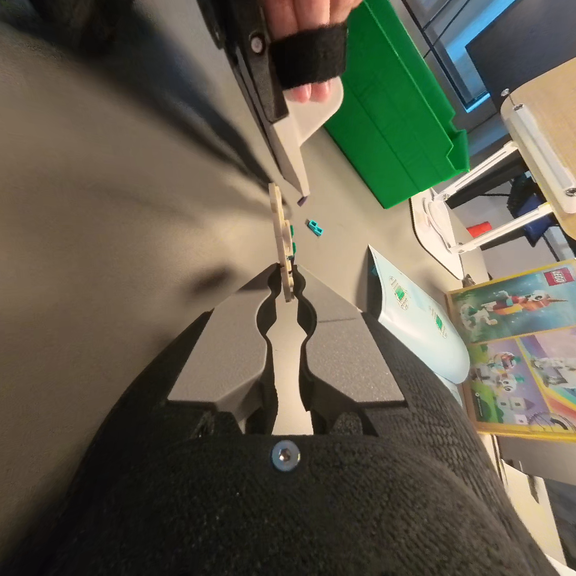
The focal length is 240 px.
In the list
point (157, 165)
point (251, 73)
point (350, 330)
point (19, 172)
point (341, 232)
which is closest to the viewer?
point (350, 330)

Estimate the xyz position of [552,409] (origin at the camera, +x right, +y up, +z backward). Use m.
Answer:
(0.270, -0.124, -0.247)

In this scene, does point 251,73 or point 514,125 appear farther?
point 514,125

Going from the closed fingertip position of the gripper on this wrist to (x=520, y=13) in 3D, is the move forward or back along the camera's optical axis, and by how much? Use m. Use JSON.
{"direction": "forward", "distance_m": 0.665}

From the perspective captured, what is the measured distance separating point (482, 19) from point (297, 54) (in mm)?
2804

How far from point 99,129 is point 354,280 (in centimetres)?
22.6

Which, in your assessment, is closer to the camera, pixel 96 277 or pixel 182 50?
pixel 96 277

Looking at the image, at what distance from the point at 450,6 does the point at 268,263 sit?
2799 mm

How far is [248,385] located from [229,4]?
0.567ft

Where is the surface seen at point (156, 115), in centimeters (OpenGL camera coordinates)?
(-9.2, 12.1, -16.9)

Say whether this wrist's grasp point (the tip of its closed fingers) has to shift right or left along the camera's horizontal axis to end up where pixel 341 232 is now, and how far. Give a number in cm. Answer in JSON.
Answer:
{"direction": "right", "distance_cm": 5.9}

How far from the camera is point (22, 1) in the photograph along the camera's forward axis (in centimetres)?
14.0

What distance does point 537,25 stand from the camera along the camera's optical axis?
0.829m

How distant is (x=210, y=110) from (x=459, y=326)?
0.403 m

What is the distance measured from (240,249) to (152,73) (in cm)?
14.7

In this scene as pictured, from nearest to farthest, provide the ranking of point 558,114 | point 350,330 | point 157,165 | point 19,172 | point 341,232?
1. point 350,330
2. point 19,172
3. point 157,165
4. point 341,232
5. point 558,114

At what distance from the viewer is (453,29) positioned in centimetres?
181.7

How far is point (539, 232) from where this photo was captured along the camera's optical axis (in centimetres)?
124.4

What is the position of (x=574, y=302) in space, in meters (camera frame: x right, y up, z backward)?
(0.320, -0.016, -0.270)

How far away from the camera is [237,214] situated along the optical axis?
0.185 metres

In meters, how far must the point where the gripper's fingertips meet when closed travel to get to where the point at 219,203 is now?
0.074

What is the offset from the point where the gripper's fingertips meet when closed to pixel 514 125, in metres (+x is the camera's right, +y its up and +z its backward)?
(0.363, 0.246, -0.233)

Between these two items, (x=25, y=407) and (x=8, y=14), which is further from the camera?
(x=8, y=14)

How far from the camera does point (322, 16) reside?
5.10 inches

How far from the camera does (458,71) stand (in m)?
1.973

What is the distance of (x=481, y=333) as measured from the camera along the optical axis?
0.325m

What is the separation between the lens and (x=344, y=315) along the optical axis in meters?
0.094
